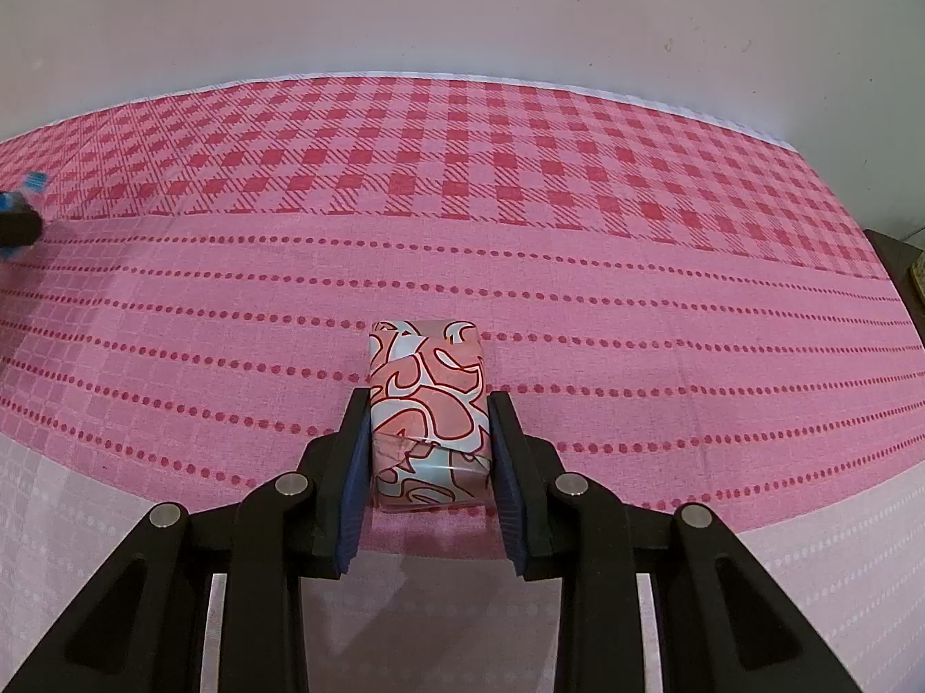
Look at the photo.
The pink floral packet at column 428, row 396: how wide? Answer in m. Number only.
0.030

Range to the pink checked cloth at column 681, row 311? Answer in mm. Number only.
155

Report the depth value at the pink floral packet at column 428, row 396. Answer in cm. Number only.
10.7

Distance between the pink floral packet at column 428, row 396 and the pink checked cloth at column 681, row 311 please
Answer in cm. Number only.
11.7

